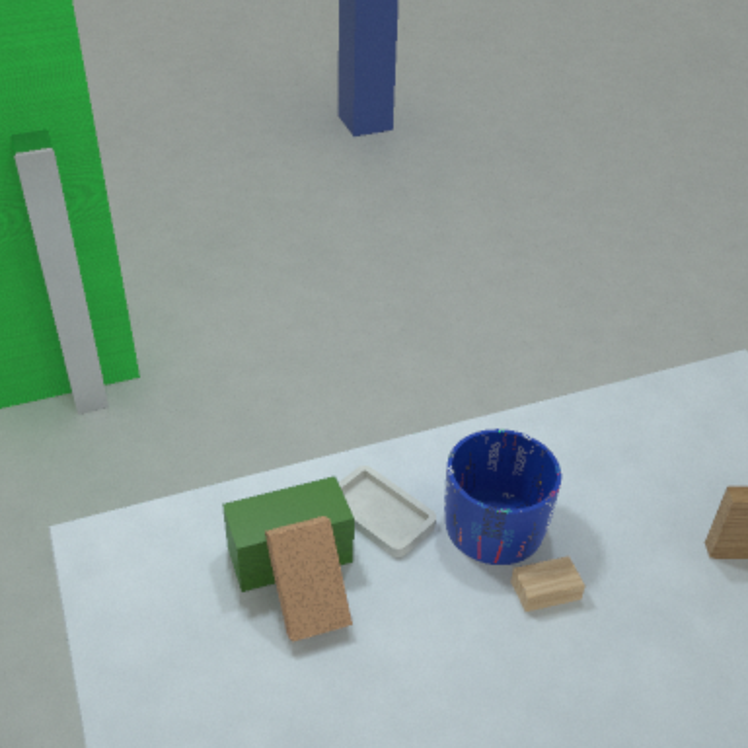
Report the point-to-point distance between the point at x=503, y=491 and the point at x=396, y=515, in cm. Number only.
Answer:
12
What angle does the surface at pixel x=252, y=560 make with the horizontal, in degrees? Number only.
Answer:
90
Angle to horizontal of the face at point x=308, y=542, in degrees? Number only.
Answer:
49
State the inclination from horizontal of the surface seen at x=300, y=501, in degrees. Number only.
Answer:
0
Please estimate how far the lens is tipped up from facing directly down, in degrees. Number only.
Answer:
48
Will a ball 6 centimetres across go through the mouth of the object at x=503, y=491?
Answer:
yes
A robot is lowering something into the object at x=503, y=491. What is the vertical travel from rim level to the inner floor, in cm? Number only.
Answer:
8
